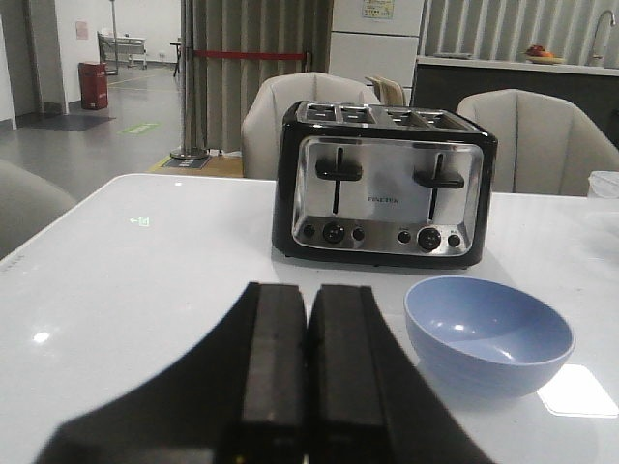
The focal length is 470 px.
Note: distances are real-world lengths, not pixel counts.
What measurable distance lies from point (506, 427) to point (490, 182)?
0.288 m

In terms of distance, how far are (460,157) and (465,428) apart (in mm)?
300

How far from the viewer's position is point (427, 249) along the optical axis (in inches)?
22.51

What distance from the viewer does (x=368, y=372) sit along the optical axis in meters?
0.083

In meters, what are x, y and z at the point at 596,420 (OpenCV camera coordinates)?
(0.222, 0.164, 0.370)

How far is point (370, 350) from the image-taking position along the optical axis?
3.54 inches

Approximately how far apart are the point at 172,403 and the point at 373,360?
0.036m

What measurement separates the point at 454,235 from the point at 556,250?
0.707 ft

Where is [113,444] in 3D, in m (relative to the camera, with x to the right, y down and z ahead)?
(-0.025, 0.030, 0.061)

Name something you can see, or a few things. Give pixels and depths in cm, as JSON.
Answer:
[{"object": "blue bowl", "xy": [488, 334], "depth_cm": 45.1}]

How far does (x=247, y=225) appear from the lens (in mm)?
706

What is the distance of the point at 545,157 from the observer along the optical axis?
1.378 metres

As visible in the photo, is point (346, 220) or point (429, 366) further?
point (346, 220)

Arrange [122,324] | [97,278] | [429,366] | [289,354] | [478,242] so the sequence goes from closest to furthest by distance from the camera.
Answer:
[289,354]
[429,366]
[122,324]
[97,278]
[478,242]

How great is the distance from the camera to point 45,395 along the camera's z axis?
0.359 metres

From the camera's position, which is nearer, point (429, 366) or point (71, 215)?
point (429, 366)

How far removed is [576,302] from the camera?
55.0cm

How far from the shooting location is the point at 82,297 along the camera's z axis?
1.616 feet
